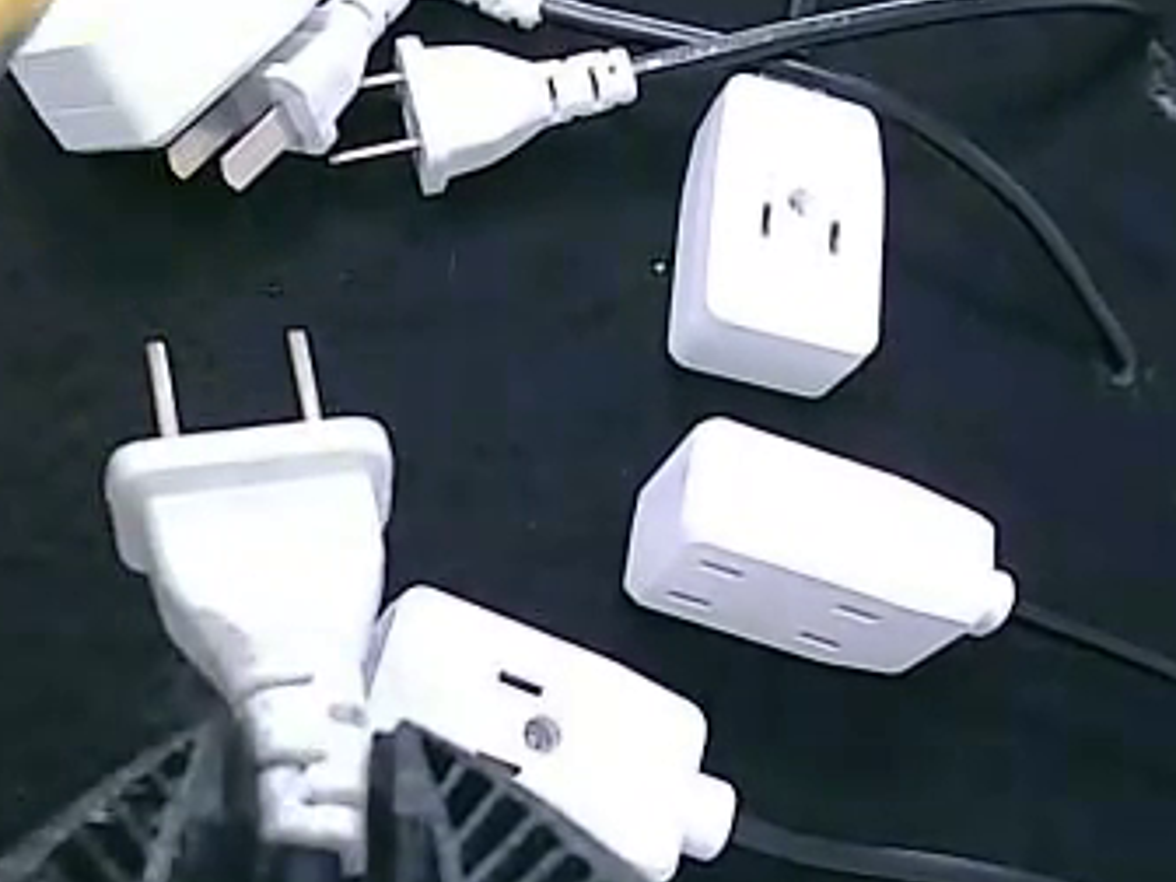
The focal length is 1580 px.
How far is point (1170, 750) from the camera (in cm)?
25.7
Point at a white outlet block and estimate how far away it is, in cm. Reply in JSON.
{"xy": [817, 547], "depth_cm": 22.4}
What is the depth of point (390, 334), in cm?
25.0
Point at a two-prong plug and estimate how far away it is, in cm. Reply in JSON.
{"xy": [250, 526], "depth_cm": 13.0}
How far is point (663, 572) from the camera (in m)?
0.233
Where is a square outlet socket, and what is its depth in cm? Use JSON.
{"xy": [775, 239], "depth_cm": 25.1}
